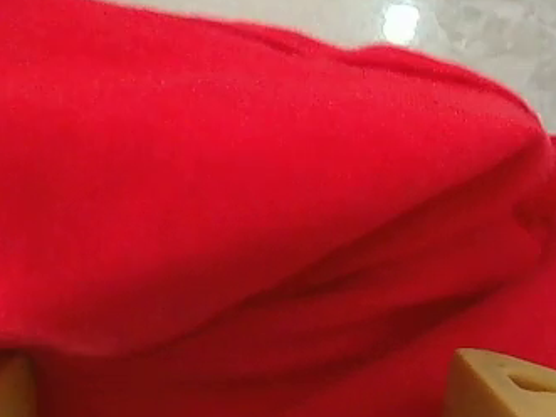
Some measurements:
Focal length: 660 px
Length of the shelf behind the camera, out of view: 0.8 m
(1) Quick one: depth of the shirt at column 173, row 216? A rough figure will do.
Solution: Around 7 centimetres
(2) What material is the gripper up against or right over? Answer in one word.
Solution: Fabric
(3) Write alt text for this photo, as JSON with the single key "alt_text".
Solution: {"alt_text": "Close-up of creased red fabric on a glossy pale surface, with tan gripper fingertips at the lower edges"}
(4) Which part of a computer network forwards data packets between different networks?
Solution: A router forwards data packets between different networks.
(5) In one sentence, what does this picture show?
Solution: A close-up of rumpled red fabric lying on a pale, shiny, mottled surface, with parts of a yellowish gripper at the bottom corners.
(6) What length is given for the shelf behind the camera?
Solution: The shelf's length is given as 0.8 m.
